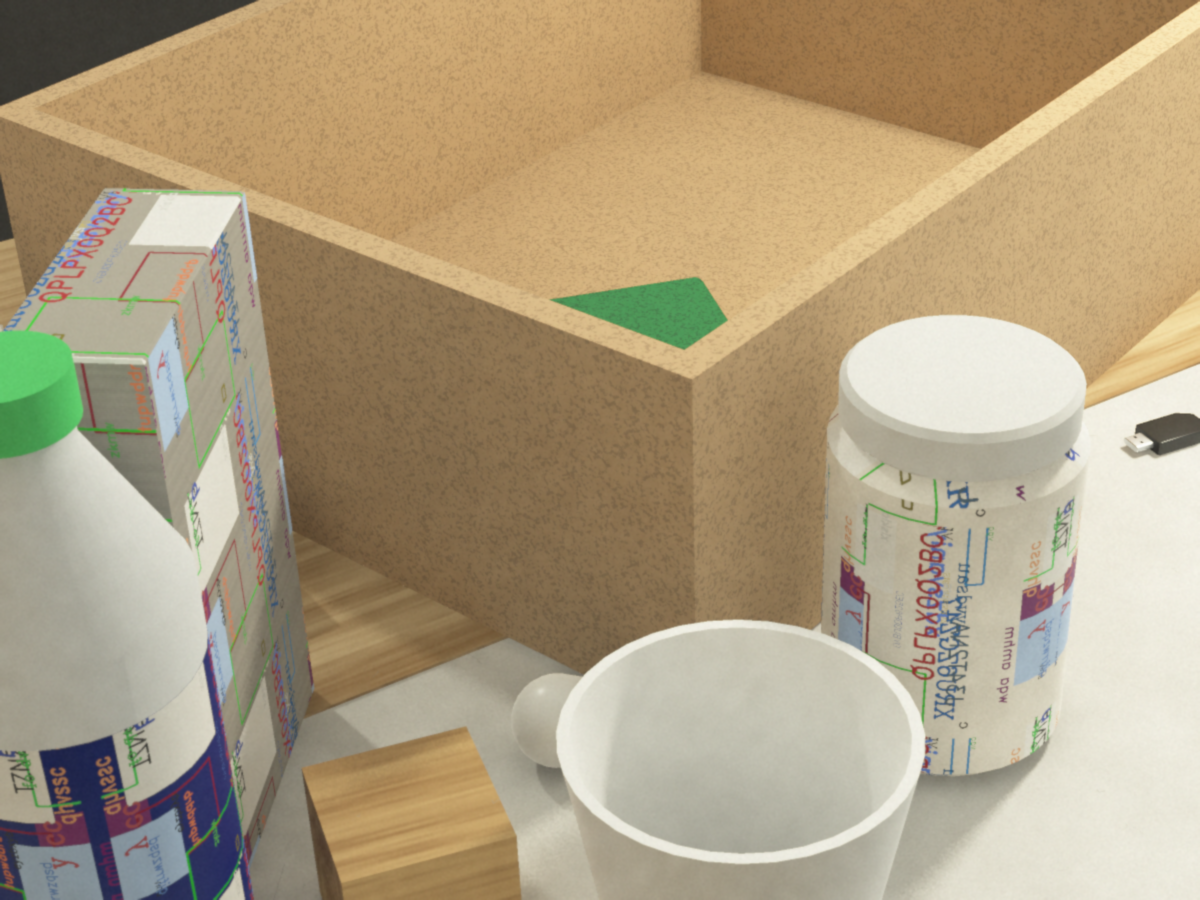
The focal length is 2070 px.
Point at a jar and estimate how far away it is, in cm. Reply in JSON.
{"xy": [959, 527], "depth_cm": 53.4}
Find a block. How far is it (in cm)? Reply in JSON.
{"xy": [411, 824], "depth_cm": 51.5}
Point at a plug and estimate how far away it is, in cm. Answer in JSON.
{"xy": [1166, 433], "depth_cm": 72.4}
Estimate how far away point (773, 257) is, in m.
0.846
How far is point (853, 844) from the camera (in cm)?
46.0
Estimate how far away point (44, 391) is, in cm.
41.8
